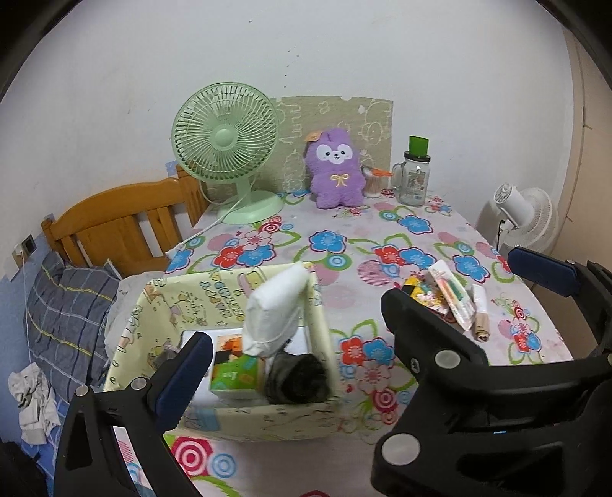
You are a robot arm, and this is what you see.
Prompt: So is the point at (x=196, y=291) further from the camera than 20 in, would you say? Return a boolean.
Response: False

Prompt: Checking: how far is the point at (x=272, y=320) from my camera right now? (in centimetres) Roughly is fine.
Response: 19

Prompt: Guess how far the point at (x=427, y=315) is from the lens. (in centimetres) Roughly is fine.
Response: 7

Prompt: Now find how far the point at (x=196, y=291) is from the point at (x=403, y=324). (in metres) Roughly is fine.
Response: 0.23

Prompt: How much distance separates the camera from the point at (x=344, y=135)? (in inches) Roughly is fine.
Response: 22

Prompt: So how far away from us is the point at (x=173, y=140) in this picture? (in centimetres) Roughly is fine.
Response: 36

